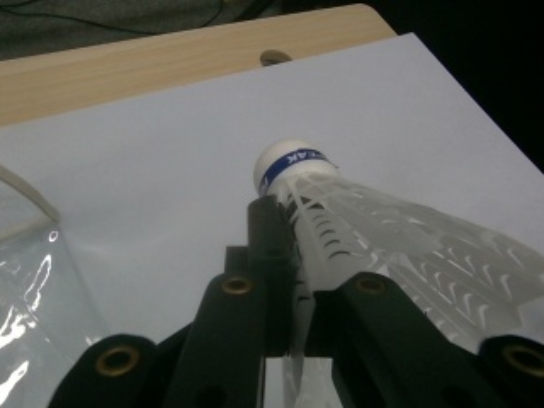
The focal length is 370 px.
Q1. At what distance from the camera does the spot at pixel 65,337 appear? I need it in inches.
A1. 10.1 in

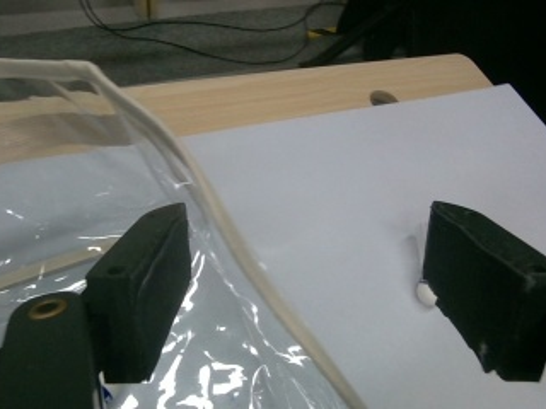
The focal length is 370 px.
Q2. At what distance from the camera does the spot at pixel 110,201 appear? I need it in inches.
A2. 13.5 in

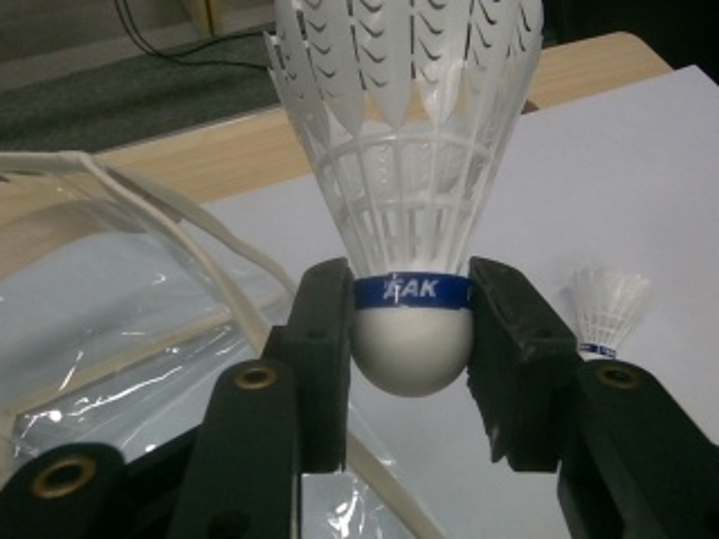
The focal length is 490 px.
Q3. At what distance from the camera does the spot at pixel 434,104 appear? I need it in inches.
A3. 2.8 in

